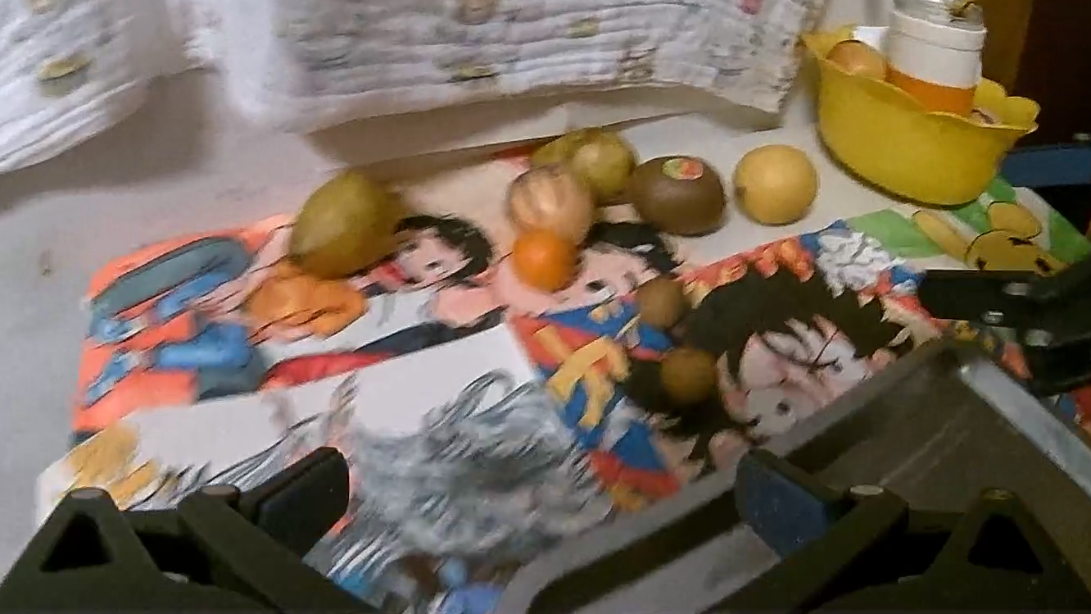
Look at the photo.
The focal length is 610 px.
[request] Does the kiwi at pixel x=678, y=195 fit in 4 inches of space side to side? Reply YES or NO.
[reply] YES
[request] Depth estimate for the metal tray at pixel x=1029, y=460, please. Round it.
[reply] From where the picture was taken, the metal tray at pixel x=1029, y=460 is about 9 inches away.
